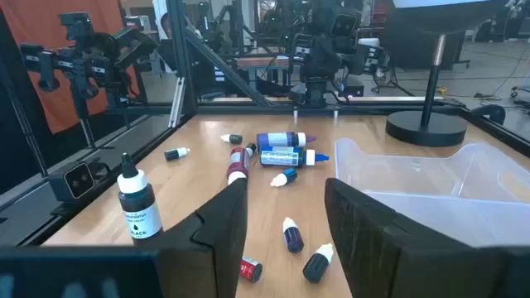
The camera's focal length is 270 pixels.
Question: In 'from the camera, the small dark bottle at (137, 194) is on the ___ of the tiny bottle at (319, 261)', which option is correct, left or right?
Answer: left

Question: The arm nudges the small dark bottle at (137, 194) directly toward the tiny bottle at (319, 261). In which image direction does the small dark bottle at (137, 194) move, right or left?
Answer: right

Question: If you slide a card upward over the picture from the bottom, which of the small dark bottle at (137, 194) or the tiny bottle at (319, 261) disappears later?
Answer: the small dark bottle

